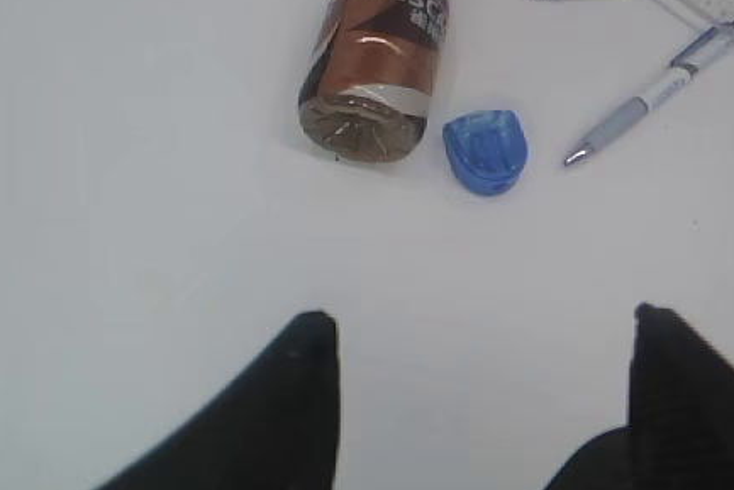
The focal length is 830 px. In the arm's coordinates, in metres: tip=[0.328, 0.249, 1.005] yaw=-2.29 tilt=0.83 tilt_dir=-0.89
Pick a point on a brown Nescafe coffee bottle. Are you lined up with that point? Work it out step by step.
Brown Nescafe coffee bottle: at (365, 92)
Going straight down, the gripper lands at: (366, 485)
Offset right in the image ~ -0.014 m
Offset up in the image ~ 0.150 m
Image right, in the arm's axes = (cos(yaw), sin(yaw)) = (cos(-2.29), sin(-2.29)) = (-0.659, -0.752)
Image up, in the arm's axes = (-sin(yaw), cos(yaw)) = (0.752, -0.659)
Move = offset right * image right + offset up * image up = -0.014 * (-0.659, -0.752) + 0.150 * (0.752, -0.659) = (0.122, -0.088) m
Goal = tip + move = (0.328, 0.249) + (0.122, -0.088) = (0.450, 0.161) m
Distance to move = sqrt(0.122**2 + (-0.088)**2) = 0.150 m
Lined up (within 0.02 m)? 0.150 >= 0.02, so no
